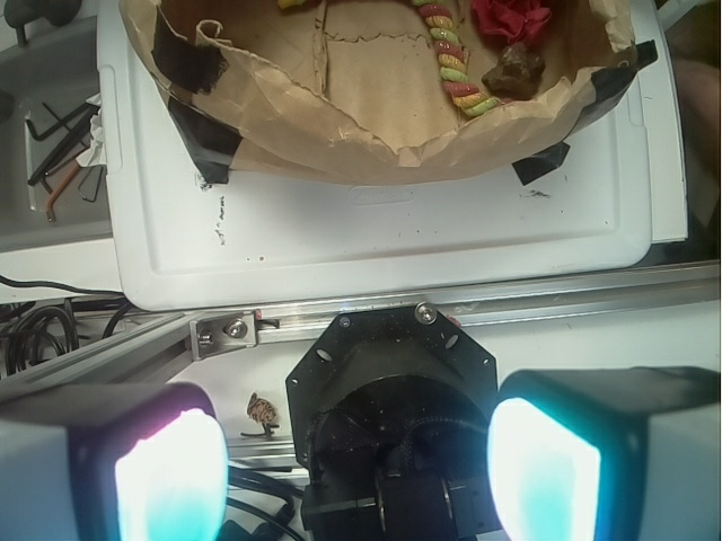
* **camera depth of the aluminium rail seen at column 305, row 326 (metres):** 0.294
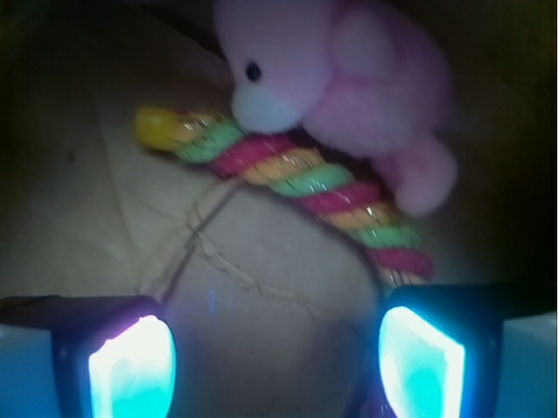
* **camera depth of the pink plush toy seen at column 350, row 83 (metres):** 0.064
